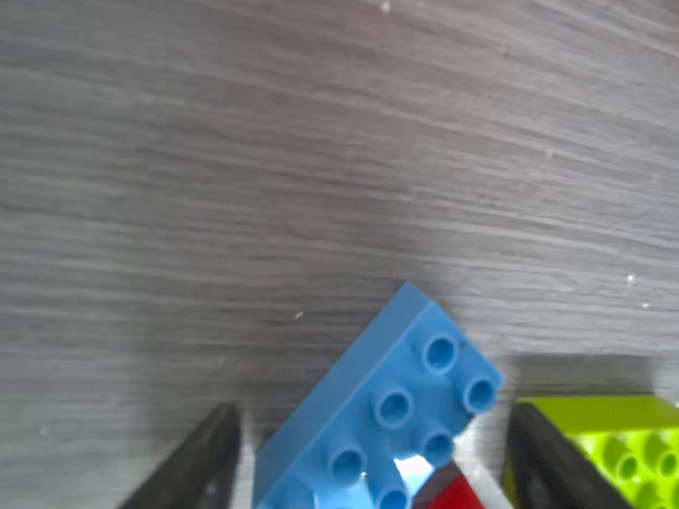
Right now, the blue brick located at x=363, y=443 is 0.009 meters from the gripper tips.
